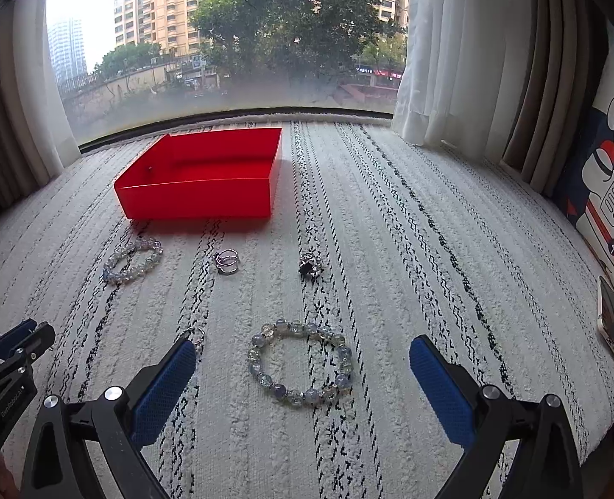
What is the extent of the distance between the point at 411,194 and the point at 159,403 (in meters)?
0.378

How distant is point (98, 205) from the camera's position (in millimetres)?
329

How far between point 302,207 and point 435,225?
0.559 ft

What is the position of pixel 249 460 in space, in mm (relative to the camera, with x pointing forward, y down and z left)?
(123, 133, 35)

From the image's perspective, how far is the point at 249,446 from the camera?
13.0 centimetres

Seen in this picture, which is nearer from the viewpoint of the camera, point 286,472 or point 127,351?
point 286,472

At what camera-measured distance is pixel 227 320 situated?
0.656ft

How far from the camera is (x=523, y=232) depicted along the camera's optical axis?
0.316 metres

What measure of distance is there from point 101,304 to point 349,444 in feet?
0.838

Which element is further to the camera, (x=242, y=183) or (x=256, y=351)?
(x=242, y=183)

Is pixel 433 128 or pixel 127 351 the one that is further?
pixel 433 128

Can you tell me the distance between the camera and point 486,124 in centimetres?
44.0

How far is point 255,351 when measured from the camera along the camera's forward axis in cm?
17.6

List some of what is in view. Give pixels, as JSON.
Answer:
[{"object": "printed cushion", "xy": [612, 183]}, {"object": "beaded bracelet", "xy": [300, 364]}, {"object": "phone", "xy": [610, 315]}]

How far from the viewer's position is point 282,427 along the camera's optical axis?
14.1 centimetres

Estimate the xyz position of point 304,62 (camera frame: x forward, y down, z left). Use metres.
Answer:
(0.519, -0.458, 0.004)

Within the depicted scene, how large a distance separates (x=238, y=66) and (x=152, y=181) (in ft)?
1.271

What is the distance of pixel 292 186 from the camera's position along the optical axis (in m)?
0.353
